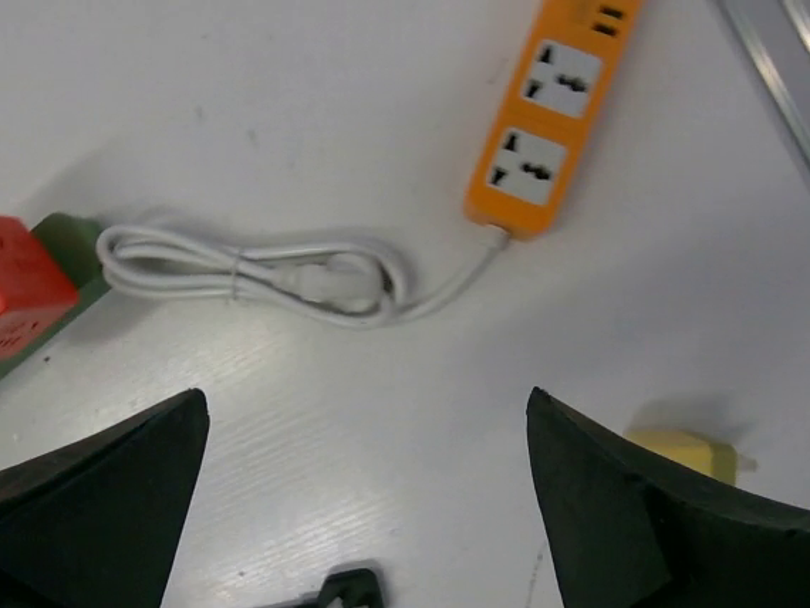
Operator: Moving your eyes upward from the bottom of the picture, which do you hit first: the orange power strip located at <579, 39> or the green power strip located at <67, 235>?
Robot: the green power strip
Operator: If the orange power strip located at <579, 39> is the target, is a leftward correction in the camera view the wrong move?
Robot: yes
Operator: To stop the orange power strip located at <579, 39> from being pushed sideways into the green power strip located at <67, 235>, which side of the orange power strip located at <579, 39> should a stopper go on, right or left, as the camera sees it?
Robot: left
Operator: If this photo were cut into a left photo and a right photo, which one, left or right, would the green power strip located at <67, 235> mostly fit into?
Robot: left
